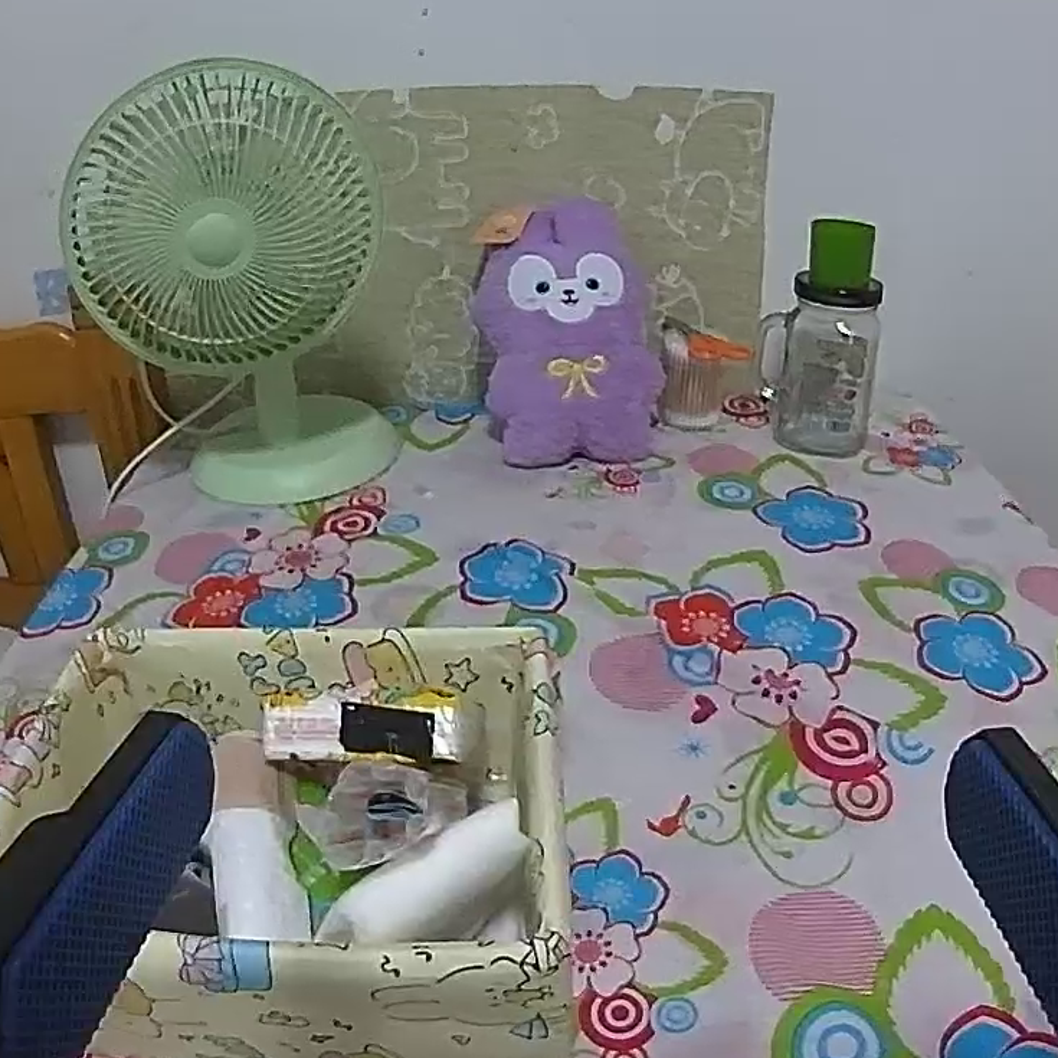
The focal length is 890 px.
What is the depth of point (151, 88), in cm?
46.2
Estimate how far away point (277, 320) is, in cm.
55.0
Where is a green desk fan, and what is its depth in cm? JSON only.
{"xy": [223, 192], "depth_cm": 49.8}
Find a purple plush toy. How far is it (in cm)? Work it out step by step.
Position in the image: (560, 297)
Edges: (494, 347), (645, 323)
Size in the image = √((645 - 494)² + (347 - 323)²) = 153 px
Physical size ≈ 12.0 cm
Distance from the camera = focal length · physical size / size in the image = 890 · 12.0 / 153 = 69.8 cm
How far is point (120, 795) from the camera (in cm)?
8.6
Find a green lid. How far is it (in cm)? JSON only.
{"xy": [839, 256], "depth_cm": 64.5}
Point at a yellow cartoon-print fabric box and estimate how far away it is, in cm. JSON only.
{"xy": [472, 1018], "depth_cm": 22.3}
